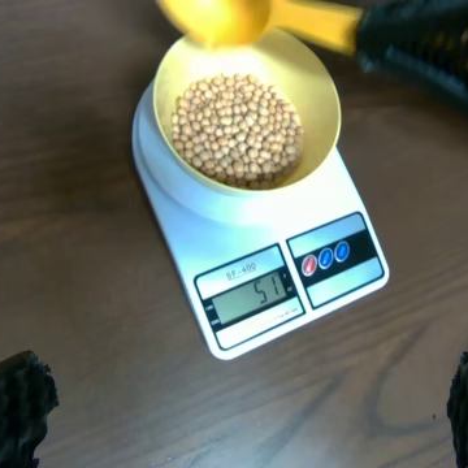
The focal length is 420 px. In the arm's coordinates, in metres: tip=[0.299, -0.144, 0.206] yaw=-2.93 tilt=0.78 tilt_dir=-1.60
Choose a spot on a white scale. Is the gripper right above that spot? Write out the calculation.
White scale: at (280, 259)
Going straight down, the gripper lands at: (183, 369)
Offset right in the image: about 0.064 m
Offset up in the image: about 0.077 m
Image right, in the arm's axes = (cos(yaw), sin(yaw)) = (cos(-2.93), sin(-2.93)) = (-0.978, -0.210)
Image up, in the arm's axes = (-sin(yaw), cos(yaw)) = (0.210, -0.978)
Move = offset right * image right + offset up * image up = 0.064 * (-0.978, -0.210) + 0.077 * (0.210, -0.978) = (-0.046, -0.089) m
New position = tip + move = (0.299, -0.144) + (-0.046, -0.089) = (0.253, -0.233) m
Distance to move = sqrt((-0.046)^2 + (-0.089)^2) = 0.100 m
Lined up (within 0.02 m)? 0.100 >= 0.02, so no
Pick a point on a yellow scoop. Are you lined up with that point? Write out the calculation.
Yellow scoop: at (221, 21)
Going straight down, the gripper lands at: (183, 369)
Offset right in the image: about 0.000 m
Offset up in the image: about 0.178 m
Image right, in the arm's axes = (cos(yaw), sin(yaw)) = (cos(-2.93), sin(-2.93)) = (-0.978, -0.210)
Image up, in the arm's axes = (-sin(yaw), cos(yaw)) = (0.210, -0.978)
Move = offset right * image right + offset up * image up = 0.000 * (-0.978, -0.210) + 0.178 * (0.210, -0.978) = (0.037, -0.174) m
New position = tip + move = (0.299, -0.144) + (0.037, -0.174) = (0.336, -0.318) m
Distance to move = sqrt(0.037^2 + (-0.174)^2) = 0.178 m
Lined up (within 0.02 m)? 0.178 >= 0.02, so no
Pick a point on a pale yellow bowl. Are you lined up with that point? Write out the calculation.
Pale yellow bowl: at (276, 59)
Going straight down, the gripper lands at: (183, 369)
Offset right in the image: about 0.047 m
Offset up in the image: about 0.209 m
Image right, in the arm's axes = (cos(yaw), sin(yaw)) = (cos(-2.93), sin(-2.93)) = (-0.978, -0.210)
Image up, in the arm's axes = (-sin(yaw), cos(yaw)) = (0.210, -0.978)
Move = offset right * image right + offset up * image up = 0.047 * (-0.978, -0.210) + 0.209 * (0.210, -0.978) = (-0.002, -0.214) m
New position = tip + move = (0.299, -0.144) + (-0.002, -0.214) = (0.297, -0.358) m
Distance to move = sqrt((-0.002)^2 + (-0.214)^2) = 0.214 m
Lined up (within 0.02 m)? 0.214 >= 0.02, so no
